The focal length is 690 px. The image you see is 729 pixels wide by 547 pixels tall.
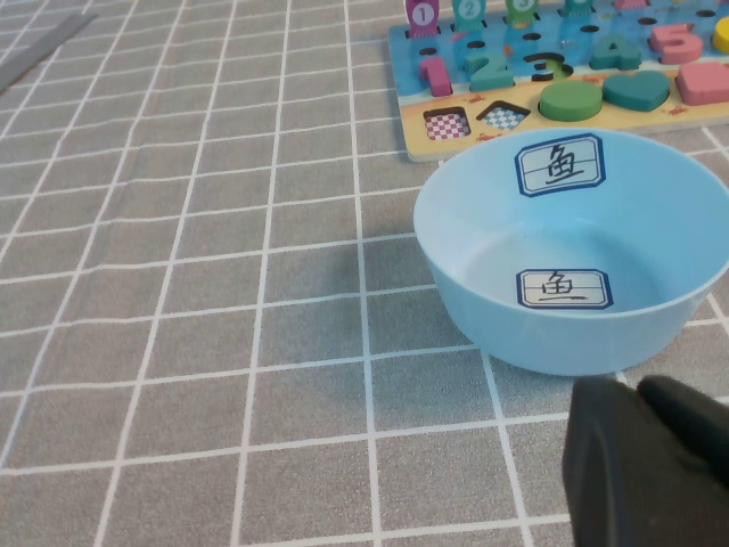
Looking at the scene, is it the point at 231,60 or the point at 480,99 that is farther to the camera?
the point at 231,60

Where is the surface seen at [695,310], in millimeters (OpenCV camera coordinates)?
(132, 12, 280)

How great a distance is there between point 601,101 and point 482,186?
0.467 ft

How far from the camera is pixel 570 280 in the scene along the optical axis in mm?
331

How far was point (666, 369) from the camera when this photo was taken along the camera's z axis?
0.288 meters

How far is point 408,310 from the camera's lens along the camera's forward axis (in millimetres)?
334

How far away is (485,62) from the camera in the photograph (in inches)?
19.65

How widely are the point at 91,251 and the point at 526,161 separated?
10.02 inches

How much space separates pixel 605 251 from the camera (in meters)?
0.345

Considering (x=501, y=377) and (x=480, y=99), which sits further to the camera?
(x=480, y=99)

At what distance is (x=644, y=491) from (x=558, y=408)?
0.207 meters

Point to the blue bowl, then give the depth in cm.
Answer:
(570,325), 25.2 cm

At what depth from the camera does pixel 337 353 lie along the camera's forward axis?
0.319 meters

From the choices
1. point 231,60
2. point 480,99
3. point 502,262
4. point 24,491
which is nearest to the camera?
point 24,491

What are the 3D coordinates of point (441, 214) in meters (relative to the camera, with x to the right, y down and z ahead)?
(0.036, -0.032, 0.336)

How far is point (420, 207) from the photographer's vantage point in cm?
31.9

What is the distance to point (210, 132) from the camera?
1.654 ft

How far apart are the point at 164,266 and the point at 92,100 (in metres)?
0.254
